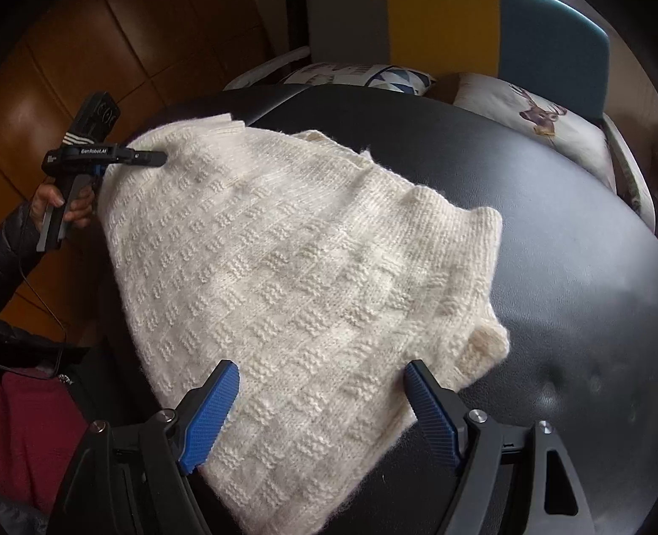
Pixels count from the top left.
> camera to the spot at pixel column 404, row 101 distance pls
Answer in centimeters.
32.5 cm
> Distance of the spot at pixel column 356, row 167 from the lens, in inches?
8.2 in
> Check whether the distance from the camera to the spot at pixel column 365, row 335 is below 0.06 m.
Nope
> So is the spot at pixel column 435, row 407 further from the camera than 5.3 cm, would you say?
Yep
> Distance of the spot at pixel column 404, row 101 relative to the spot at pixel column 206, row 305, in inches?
15.0 in
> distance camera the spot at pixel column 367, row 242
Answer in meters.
0.158 m
